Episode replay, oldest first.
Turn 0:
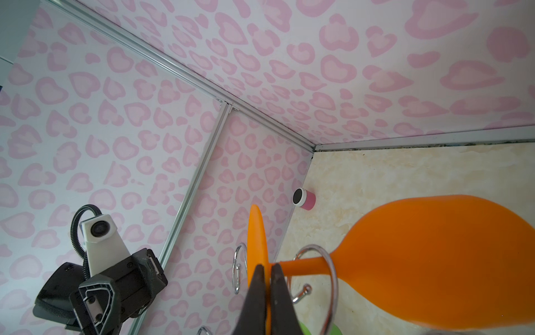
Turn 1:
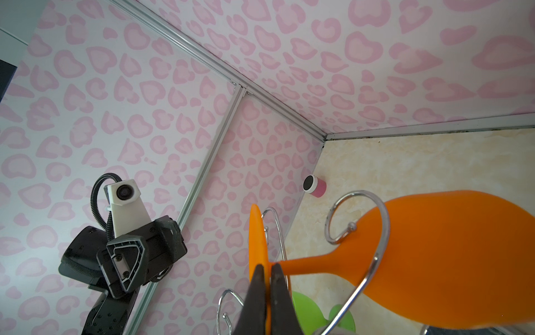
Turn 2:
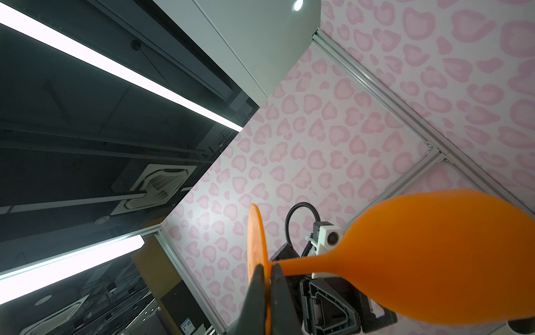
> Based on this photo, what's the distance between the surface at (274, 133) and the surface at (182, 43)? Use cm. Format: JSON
{"value_cm": 193.2}
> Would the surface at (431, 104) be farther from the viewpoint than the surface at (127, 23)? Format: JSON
{"value": false}
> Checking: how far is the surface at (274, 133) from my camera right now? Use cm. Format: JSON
{"value_cm": 76.1}
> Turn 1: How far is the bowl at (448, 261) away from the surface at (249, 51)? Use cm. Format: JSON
{"value_cm": 58.2}
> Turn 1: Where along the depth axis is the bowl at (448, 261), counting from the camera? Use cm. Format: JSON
{"value_cm": 9.6}
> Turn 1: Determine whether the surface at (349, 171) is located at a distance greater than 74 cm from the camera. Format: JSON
{"value": false}
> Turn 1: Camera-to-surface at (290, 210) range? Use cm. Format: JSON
{"value_cm": 83.3}
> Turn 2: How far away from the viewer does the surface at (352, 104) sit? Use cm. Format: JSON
{"value_cm": 67.1}
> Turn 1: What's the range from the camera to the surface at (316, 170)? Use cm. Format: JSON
{"value_cm": 74.5}
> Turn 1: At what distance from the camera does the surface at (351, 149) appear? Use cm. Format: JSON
{"value_cm": 62.4}
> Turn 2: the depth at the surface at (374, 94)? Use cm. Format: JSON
{"value_cm": 63.6}
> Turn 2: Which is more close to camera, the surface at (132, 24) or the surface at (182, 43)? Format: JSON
{"value": "surface at (132, 24)"}
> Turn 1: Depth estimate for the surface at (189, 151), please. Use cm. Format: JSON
{"value_cm": 67.4}
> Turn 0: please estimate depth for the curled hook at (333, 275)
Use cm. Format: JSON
{"value_cm": 11.3}
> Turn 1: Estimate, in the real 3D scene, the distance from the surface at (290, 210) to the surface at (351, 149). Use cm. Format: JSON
{"value_cm": 36.0}
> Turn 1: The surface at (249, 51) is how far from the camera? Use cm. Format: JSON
{"value_cm": 53.3}
